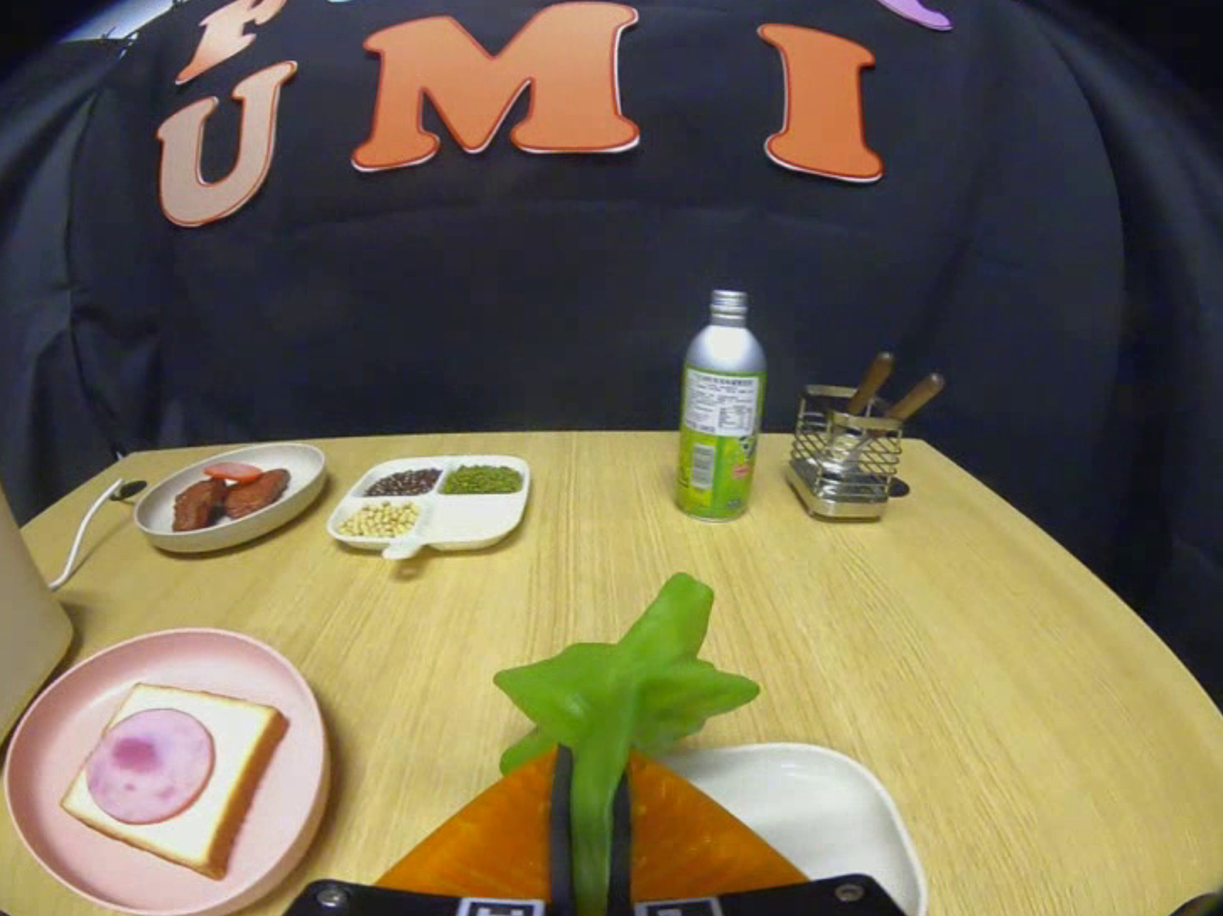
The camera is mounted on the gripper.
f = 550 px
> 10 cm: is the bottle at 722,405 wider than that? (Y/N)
N.
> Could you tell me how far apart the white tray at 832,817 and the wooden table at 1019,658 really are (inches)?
8.4 in.
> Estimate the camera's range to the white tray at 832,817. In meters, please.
0.180 m.
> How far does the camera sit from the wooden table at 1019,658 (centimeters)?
27.7 cm.
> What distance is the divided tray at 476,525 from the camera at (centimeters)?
42.8 cm.
